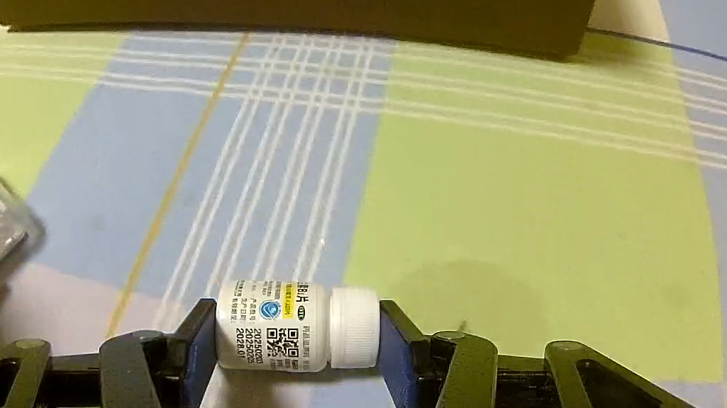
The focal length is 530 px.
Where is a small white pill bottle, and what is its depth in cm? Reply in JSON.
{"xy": [295, 330], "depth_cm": 13.0}
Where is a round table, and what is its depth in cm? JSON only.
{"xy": [511, 192], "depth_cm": 19.9}
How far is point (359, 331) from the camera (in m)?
0.131
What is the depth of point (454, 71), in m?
0.235
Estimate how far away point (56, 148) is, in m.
0.249
